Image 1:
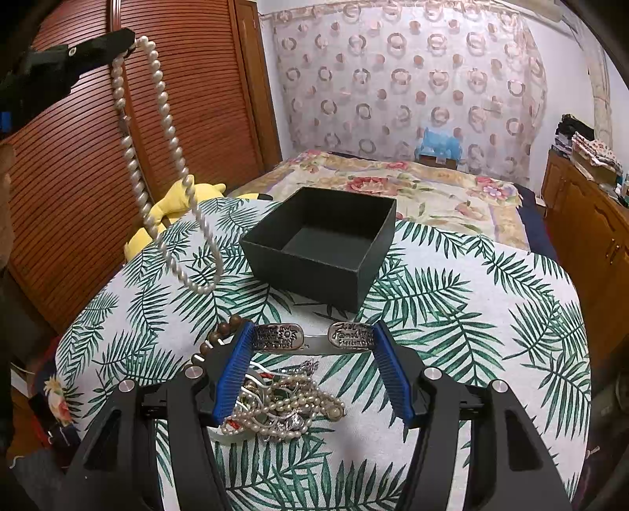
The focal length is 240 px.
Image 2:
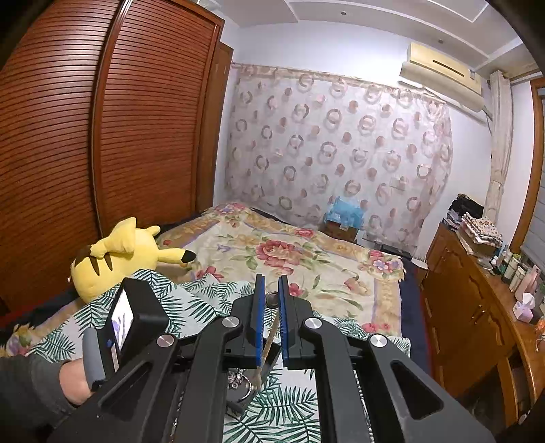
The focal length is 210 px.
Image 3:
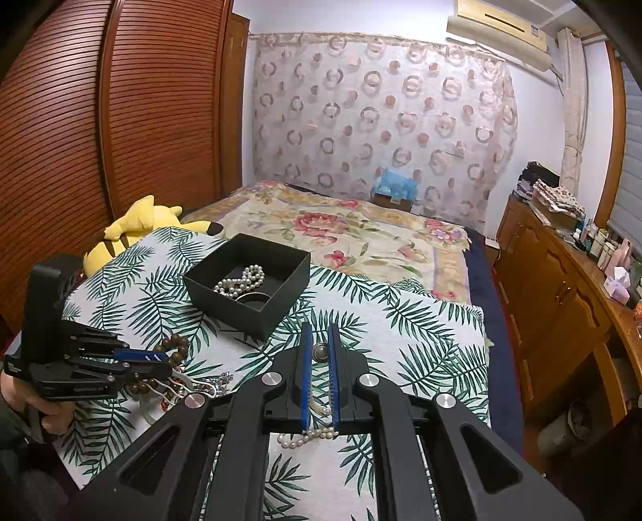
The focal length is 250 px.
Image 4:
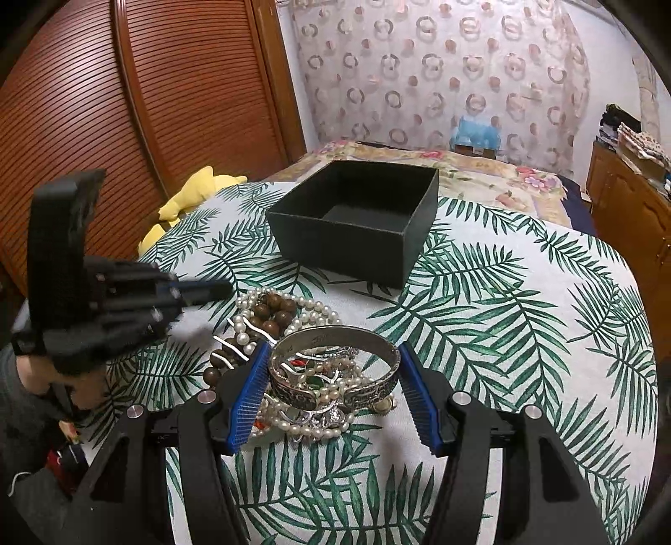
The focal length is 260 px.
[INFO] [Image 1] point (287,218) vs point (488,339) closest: point (488,339)
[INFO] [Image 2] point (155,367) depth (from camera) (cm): 5.0
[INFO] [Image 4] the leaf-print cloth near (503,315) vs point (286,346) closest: point (286,346)
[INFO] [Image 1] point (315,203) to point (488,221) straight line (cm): 83.7
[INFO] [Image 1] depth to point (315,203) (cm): 31.2
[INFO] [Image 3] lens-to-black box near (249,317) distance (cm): 26.3
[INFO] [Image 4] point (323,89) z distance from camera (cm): 173.7
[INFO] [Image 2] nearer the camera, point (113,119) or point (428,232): point (113,119)
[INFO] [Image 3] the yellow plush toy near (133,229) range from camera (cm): 62.1
